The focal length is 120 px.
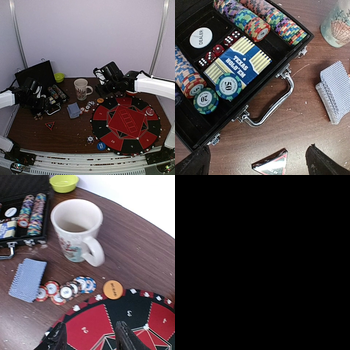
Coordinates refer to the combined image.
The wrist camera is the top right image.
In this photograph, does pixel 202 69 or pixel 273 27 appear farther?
pixel 273 27

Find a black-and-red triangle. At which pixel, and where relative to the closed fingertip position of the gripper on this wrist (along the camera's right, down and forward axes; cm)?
(272, 166), offset (2.2, 8.0, 9.0)

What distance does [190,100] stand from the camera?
167mm

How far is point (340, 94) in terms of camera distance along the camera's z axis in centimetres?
20.5

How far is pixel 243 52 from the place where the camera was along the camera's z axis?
187 millimetres

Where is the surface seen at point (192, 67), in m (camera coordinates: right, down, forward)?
(-0.109, -0.033, 0.170)

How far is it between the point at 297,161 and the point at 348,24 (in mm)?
273

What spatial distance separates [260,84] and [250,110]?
0.051 m

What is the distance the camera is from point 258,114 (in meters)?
0.202

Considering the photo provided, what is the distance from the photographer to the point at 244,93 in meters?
0.177

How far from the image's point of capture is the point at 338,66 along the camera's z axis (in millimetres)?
211

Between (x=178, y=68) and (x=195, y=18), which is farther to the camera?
(x=195, y=18)

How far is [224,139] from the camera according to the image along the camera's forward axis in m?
0.188

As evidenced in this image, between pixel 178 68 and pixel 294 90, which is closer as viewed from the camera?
pixel 178 68

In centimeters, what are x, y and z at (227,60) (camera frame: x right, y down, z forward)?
(-5.5, -4.2, 18.3)

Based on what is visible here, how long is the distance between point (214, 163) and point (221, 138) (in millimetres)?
51

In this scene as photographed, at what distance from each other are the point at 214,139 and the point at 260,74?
0.394ft

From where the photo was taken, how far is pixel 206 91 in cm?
17.6

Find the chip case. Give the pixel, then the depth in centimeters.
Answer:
[242, 105], 16.9 centimeters
